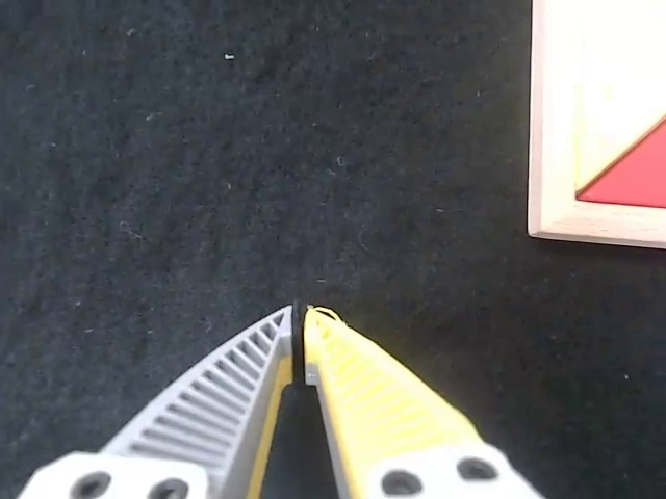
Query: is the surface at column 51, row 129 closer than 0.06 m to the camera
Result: No.
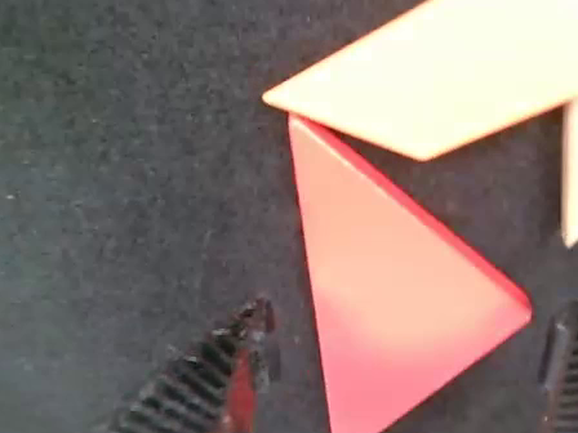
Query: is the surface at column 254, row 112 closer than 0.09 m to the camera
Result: No.
